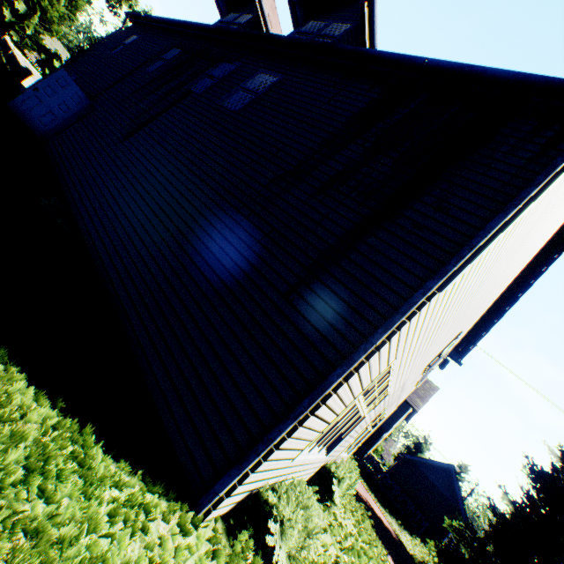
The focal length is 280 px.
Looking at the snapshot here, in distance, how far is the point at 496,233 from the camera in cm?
341

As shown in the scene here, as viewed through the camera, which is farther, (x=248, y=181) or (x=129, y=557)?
(x=248, y=181)

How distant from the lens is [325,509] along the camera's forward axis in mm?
6145

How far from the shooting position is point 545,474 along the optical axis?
1700cm

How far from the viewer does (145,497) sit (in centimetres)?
233

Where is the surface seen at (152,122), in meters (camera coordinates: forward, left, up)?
(7.92, 3.65, 4.47)

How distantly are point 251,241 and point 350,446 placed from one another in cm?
848

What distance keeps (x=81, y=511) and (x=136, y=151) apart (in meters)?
7.81

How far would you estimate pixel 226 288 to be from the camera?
419 centimetres

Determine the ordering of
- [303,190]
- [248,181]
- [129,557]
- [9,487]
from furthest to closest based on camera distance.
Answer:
[248,181], [303,190], [129,557], [9,487]

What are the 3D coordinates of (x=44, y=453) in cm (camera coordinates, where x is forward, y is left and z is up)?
(185, 156, -113)

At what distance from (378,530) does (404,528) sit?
1011 centimetres

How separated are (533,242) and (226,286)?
23.2 feet

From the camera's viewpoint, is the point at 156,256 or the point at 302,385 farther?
the point at 156,256

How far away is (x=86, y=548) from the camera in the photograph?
5.68 ft

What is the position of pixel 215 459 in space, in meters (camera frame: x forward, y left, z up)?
(3.06, 0.72, -1.92)

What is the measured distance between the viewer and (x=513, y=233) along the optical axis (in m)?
4.00

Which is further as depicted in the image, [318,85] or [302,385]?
[318,85]

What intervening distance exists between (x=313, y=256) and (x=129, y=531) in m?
3.34

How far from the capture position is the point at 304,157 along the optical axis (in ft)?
17.1

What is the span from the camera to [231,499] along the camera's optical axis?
299cm

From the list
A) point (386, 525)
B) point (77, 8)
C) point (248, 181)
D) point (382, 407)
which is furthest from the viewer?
point (77, 8)

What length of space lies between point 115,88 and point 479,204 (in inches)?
495
